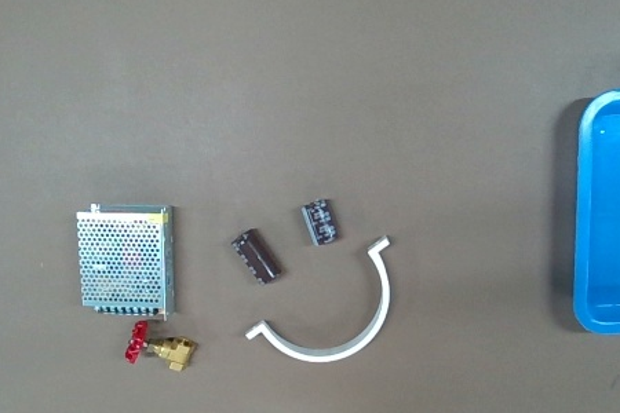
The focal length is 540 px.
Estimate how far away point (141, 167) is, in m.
0.62
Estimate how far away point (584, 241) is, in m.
0.57
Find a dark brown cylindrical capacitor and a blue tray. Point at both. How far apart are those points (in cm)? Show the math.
Dark brown cylindrical capacitor: pixel (258, 258), depth ≈ 61.0 cm
Blue tray: pixel (583, 218), depth ≈ 57.1 cm
Offset in the image plane ≈ 35.5 cm
Depth offset = 61.0 - 57.1 = 3.9 cm
Total distance = √(offset in the image plane² + depth offset²) = √(35.5² + 3.9²) = 35.7 cm
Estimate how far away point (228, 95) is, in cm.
59.9
